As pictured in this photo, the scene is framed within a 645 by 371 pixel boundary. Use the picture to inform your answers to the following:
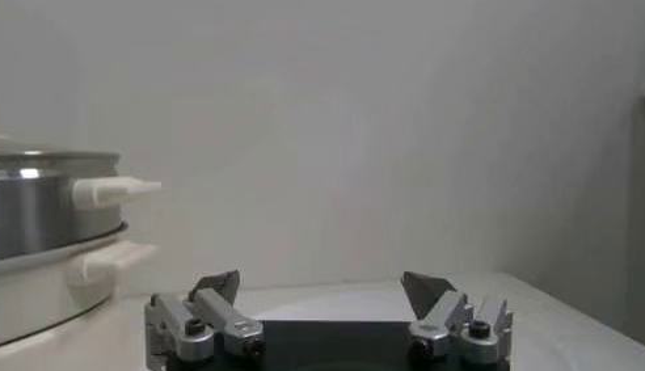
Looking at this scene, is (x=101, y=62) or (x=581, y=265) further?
(x=581, y=265)

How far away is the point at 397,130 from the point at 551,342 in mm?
389

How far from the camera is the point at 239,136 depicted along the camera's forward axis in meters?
0.677

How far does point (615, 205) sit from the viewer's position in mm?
738

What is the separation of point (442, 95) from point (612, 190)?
333mm

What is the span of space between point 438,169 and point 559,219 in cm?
22.3

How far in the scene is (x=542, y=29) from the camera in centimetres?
69.9

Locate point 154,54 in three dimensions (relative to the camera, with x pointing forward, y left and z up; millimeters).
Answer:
(661, 267, 207)

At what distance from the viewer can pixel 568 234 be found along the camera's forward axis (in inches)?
28.93

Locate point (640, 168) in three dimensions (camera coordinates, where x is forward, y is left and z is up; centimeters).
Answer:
(73.6, -52.9, 2.9)

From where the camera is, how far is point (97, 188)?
33.3 cm

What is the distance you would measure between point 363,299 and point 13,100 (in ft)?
2.052

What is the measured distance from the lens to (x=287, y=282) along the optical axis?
69.9cm

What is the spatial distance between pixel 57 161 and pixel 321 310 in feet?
1.161

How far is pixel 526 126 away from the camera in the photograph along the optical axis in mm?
712

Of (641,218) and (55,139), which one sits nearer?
(55,139)

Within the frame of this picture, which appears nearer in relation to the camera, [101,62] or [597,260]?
[101,62]

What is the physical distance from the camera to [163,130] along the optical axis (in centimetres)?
67.0

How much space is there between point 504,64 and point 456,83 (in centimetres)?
8.2

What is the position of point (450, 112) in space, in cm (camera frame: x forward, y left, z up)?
(70.0, -20.5, 11.9)

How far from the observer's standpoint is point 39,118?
660mm
